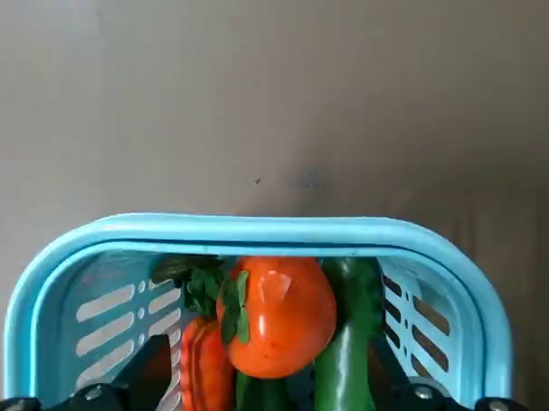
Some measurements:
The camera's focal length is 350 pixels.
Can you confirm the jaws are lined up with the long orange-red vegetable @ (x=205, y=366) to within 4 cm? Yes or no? No.
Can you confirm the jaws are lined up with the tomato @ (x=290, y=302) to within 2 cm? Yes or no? Yes.
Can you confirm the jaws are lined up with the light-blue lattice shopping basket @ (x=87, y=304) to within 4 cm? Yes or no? No.
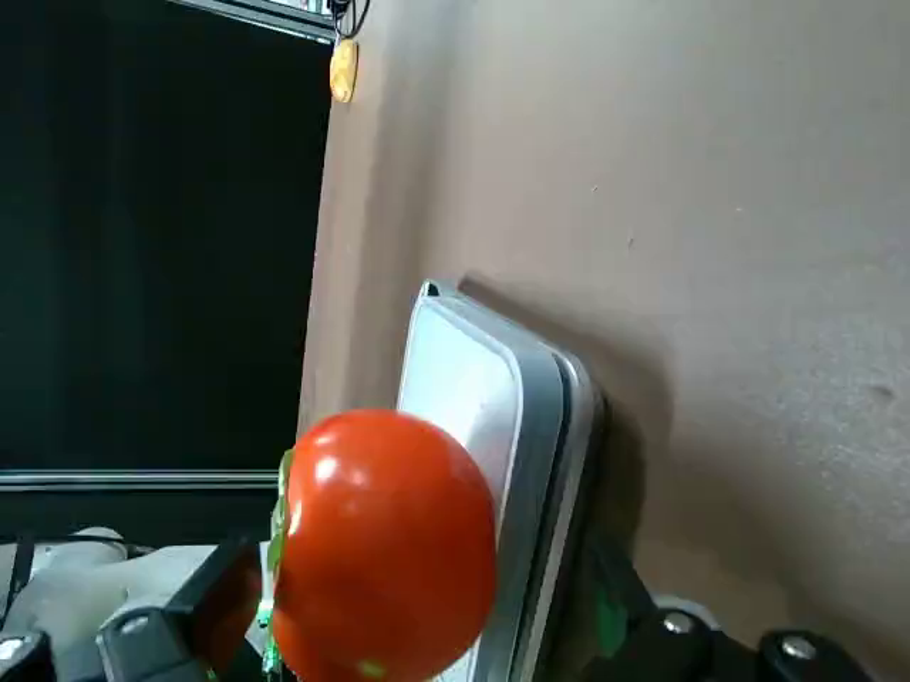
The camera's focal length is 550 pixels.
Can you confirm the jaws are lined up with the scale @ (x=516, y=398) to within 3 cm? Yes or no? No.
